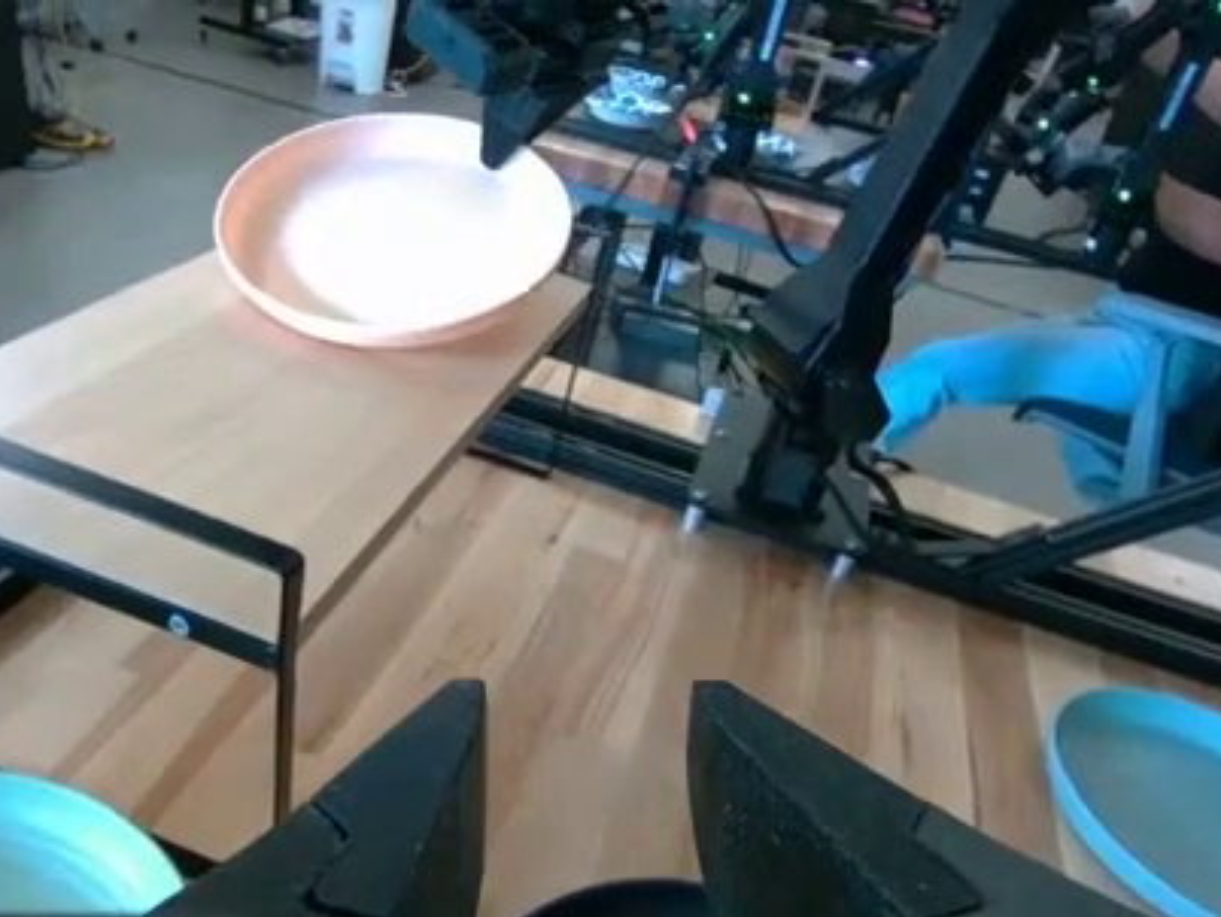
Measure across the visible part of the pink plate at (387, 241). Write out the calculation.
True size ≈ 18.9 cm
Opposite edges: (217, 230), (569, 230)
Size in the image = 569 − 217 = 352 px
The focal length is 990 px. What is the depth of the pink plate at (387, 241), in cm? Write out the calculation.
Distance = focal length × true size / size in the image = 990 × 18.9 / 352 = 53.2 cm
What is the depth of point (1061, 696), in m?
0.61
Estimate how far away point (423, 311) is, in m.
0.52
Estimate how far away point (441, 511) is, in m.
0.66
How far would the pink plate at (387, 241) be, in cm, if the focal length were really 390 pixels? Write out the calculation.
Distance = focal length × true size / size in the image = 390 × 18.9 / 352 = 20.9 cm
